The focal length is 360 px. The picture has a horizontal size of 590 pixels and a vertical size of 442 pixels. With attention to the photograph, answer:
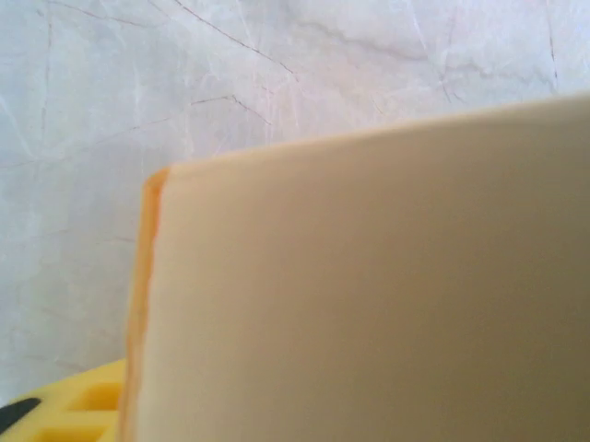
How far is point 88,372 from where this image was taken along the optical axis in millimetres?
71

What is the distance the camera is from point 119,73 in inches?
3.24

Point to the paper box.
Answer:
(369,276)

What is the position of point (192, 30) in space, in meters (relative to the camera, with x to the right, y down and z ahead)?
(-0.024, -0.047, 0.089)

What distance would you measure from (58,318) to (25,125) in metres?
0.04

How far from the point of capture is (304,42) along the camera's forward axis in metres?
0.10

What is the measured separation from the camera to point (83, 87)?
0.08 m

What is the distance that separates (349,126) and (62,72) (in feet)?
0.25

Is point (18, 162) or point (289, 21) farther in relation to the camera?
point (289, 21)

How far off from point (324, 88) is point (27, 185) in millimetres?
79

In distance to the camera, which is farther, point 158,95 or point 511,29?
point 511,29

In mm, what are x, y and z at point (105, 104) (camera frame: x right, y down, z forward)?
(-42, -27, 82)

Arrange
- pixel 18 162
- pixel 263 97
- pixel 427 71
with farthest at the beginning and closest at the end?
pixel 427 71
pixel 263 97
pixel 18 162

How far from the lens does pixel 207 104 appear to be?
0.09 meters

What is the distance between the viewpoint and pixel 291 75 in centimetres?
10.1

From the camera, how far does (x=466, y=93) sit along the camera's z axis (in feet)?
0.44

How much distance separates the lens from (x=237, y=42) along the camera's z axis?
9.4cm
